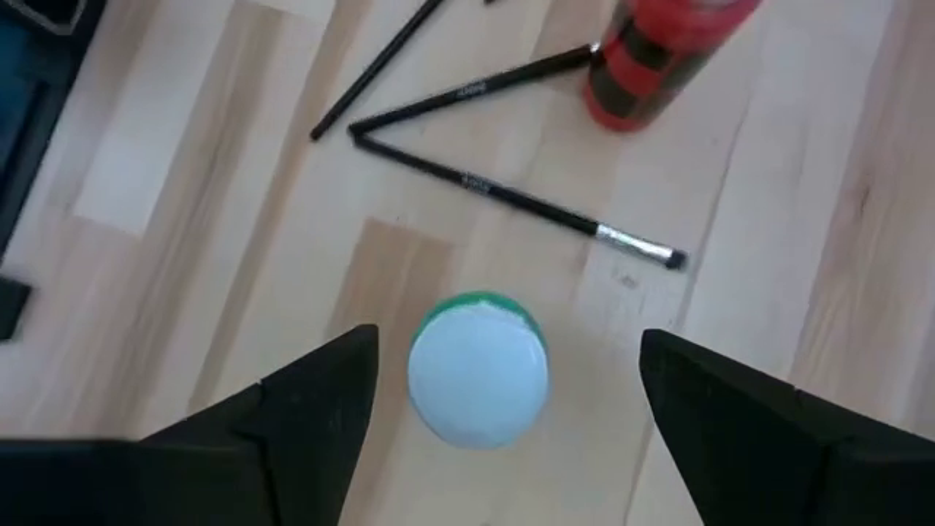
If the image's left-right axis were reversed, which side of the red bottle at pixel x=658, y=59 would the upright green bottle at pixel x=478, y=367 be on: right or left?
Right.
Could the gripper sweep through the whole left half of the photo and hit the red bottle at pixel x=658, y=59?
No.
If both were the same real size, which would look smaller in the photo: the red bottle at pixel x=658, y=59 or the upright green bottle at pixel x=478, y=367?
The red bottle.
